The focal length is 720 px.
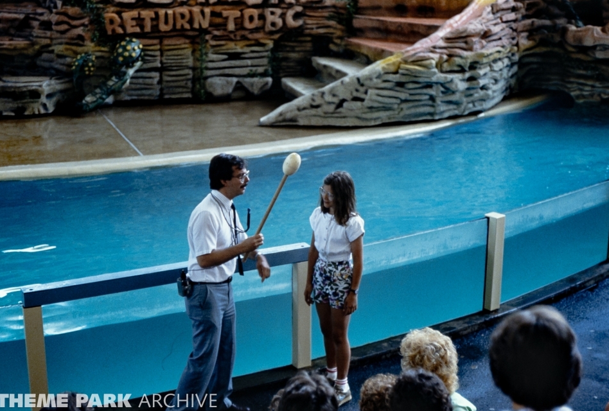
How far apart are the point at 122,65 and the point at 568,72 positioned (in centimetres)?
736

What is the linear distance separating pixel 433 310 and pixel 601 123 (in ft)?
25.8

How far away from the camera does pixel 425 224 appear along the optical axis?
7292mm

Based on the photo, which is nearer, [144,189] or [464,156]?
[144,189]

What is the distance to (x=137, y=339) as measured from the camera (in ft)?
11.5

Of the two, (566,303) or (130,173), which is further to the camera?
(130,173)

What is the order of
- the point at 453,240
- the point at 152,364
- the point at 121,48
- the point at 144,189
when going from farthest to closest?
the point at 121,48 > the point at 144,189 > the point at 453,240 > the point at 152,364

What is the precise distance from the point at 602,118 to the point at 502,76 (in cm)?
174

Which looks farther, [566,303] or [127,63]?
[127,63]

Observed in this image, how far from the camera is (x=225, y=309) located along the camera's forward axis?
342cm

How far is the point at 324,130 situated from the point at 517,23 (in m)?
3.89

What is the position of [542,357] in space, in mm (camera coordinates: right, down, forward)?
(541, 345, 1635)

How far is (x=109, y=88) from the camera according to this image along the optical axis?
36.4ft

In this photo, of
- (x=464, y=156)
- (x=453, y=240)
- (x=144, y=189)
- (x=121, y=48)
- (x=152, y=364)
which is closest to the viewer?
(x=152, y=364)

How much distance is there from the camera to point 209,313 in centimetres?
330

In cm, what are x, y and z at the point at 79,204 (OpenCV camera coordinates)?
(-236, -1, 749)

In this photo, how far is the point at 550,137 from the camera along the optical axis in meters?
10.4

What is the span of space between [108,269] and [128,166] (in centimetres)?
252

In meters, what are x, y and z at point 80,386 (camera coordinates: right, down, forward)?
(-1.08, 0.87, 3.46)

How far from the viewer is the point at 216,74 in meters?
12.1

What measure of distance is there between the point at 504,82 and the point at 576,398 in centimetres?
868

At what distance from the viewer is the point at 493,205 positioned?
7833 millimetres

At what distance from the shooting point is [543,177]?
8.84 m
